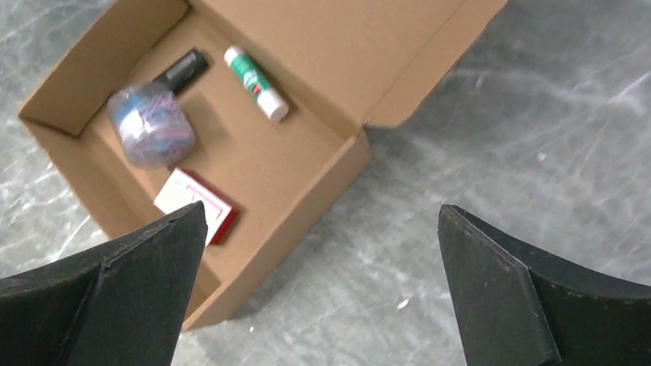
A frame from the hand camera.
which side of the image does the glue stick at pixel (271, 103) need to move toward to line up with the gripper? right
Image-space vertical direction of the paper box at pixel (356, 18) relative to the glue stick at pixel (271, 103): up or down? up
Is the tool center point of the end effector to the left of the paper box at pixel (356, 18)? yes
